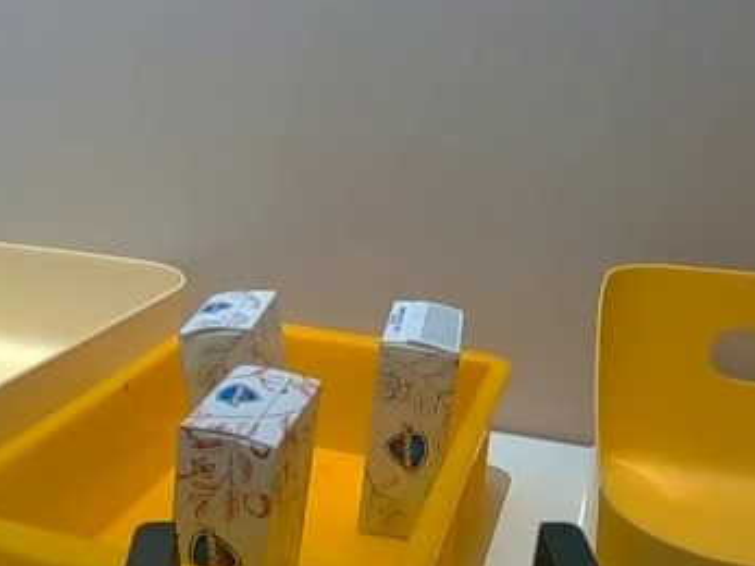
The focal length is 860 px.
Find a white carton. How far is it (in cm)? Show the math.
Position in the image: (421, 345)
Opposite edges: (395, 533), (426, 303)
Apparent size = √((426 − 395)² + (533 − 303)²) = 232 px
Real size ≈ 11.0 cm
Depth = focal length × real size / apparent size = 860 × 11.0 / 232 = 40.8 cm
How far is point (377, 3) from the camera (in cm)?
47.1
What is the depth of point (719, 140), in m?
0.436
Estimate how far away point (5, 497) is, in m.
0.335
